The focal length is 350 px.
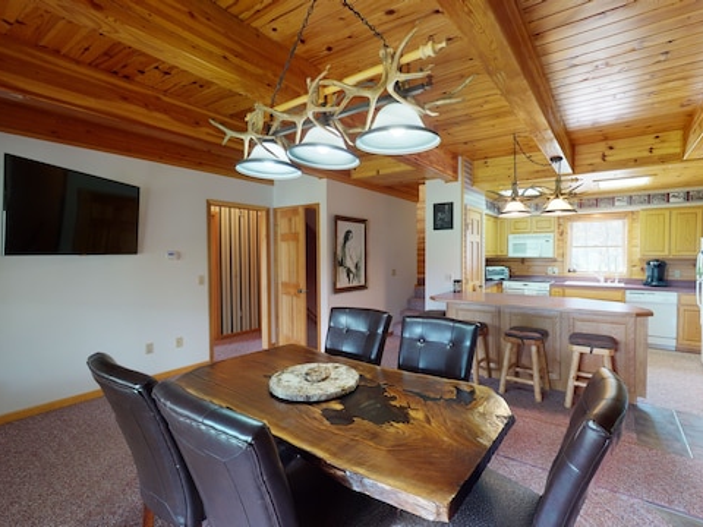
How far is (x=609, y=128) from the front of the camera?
124 inches

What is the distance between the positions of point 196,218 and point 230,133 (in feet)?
9.12

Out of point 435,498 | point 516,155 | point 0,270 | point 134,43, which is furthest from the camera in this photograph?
point 516,155

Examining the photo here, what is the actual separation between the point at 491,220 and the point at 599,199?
1721 millimetres

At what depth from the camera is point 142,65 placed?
263 centimetres

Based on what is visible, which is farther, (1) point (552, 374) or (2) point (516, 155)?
(2) point (516, 155)

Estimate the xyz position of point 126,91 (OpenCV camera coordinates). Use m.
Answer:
(-1.68, -1.32, 2.90)

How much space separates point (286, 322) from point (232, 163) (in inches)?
87.8

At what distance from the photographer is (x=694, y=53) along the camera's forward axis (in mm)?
1890

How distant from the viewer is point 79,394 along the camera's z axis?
3503 mm

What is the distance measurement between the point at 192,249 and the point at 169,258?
27 cm

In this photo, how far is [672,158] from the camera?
3136 millimetres

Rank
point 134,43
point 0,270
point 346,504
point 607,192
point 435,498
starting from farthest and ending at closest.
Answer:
point 607,192 → point 0,270 → point 134,43 → point 346,504 → point 435,498

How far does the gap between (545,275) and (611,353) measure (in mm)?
3614

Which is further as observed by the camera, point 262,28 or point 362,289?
point 362,289

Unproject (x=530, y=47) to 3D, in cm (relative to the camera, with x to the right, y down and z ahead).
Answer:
(104, -124, 190)

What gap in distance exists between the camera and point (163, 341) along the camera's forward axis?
4058 mm

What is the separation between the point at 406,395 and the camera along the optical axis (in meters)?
1.56

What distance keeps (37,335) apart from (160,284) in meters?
1.03

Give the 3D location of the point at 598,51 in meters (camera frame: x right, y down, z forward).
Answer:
(1.48, -1.27, 1.93)

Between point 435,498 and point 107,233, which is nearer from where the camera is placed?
point 435,498

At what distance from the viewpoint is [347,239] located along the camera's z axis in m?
4.90

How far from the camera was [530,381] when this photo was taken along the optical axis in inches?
118
